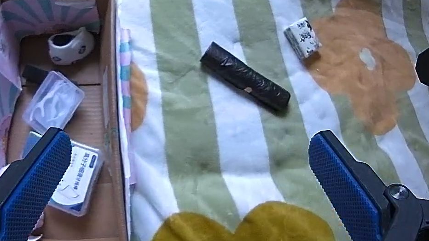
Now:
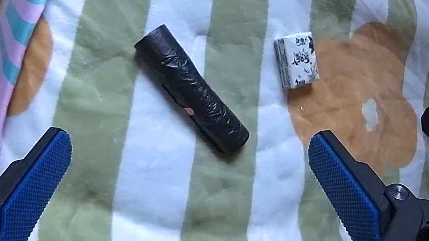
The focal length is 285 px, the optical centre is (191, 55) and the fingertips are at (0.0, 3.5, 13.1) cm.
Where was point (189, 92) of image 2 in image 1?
[244, 77]
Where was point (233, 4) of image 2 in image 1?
[249, 16]
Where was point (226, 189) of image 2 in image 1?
[288, 134]
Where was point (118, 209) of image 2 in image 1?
[225, 169]
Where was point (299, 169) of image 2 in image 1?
[330, 108]
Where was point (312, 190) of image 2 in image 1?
[345, 119]
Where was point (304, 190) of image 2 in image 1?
[340, 122]
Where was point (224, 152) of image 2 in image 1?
[278, 110]
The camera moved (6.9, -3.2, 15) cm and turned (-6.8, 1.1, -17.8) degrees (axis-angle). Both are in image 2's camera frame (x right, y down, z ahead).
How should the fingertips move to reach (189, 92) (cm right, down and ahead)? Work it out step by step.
In image 1: (244, 77)
Lens distortion: small
Corrected for the turn = (244, 77) rotated by (6.8, -1.1, 17.8) degrees = (234, 58)
Disparity in x = 234 − 189 = 45 px
Pixels from centre = 234 − 191 = 43 px
Depth = (focal length × move right − pixels from centre × move ahead) / disparity = (285 × 6.9 − 43 × 15) / 45 = (1966.5 − 645) / 45 = 1321.5 / 45 = 29.4 cm
Right of the camera = (x − centre x) × depth / focal length = (189 − 191) × 29.4 / 285 = -0.2 cm
Down from the camera = (y − centre y) × depth / focal length = (92 − 55) × 29.4 / 285 = 3.8 cm
Offset = (right, down, depth) − fingertips = (-0.2, 3.8, 29.4) − (0.0, 3.5, 13.1) = (-0.2, 0.3, 16.3) cm
If I closed now, would that point be between the fingertips? no
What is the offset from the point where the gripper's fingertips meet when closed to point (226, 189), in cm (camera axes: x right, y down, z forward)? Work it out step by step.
In image 1: (288, 134)
Lens distortion: large, but it mostly cancels out here
Corrected for the turn = (288, 134) rotated by (6.8, -1.1, 17.8) degrees = (257, 123)
Disparity in y = 123 − 189 = -66 px
Pixels from centre = 123 − 55 = 68 px
Depth = (focal length × move down − pixels from centre × move ahead) / disparity = (285 × (-3.2) − 68 × 15) / (-66) = (-912 − 1020) / (-66) = -1932 / (-66) = 29.3 cm
Right of the camera ≈ 3.9 cm
Down from the camera ≈ 15.1 cm
Offset = (right, down, depth) − fingertips = (3.9, 15.1, 29.3) − (0.0, 3.5, 13.1) = (3.9, 11.6, 16.2) cm
If I closed now, would that point be between the fingertips? no
